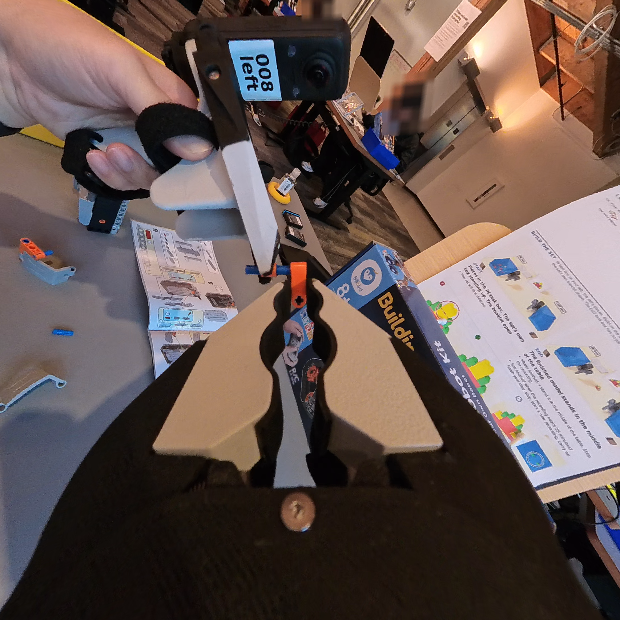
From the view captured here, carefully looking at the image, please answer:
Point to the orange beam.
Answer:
[298, 280]

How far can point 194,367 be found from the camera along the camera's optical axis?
0.084m

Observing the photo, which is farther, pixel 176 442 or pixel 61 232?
pixel 61 232

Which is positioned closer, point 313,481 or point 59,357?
point 59,357

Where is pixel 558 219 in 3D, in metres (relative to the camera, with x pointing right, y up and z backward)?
(0.324, 0.117, -0.389)

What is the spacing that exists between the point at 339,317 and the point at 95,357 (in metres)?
0.301

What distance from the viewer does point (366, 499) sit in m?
0.052

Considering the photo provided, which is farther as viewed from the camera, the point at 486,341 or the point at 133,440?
the point at 486,341

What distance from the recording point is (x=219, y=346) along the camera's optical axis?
3.61 inches

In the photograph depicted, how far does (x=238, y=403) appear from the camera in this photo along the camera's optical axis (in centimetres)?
7.4

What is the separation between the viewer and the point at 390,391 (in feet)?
0.255

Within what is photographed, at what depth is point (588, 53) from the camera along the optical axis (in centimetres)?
364.6

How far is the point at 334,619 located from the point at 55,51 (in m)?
0.230

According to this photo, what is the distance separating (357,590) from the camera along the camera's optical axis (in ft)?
0.139

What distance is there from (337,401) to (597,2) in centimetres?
525.9

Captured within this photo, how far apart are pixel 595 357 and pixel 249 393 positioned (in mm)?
446

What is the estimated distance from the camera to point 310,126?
3126 millimetres

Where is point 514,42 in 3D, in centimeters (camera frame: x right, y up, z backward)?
(347.8, 454.9, -504.9)
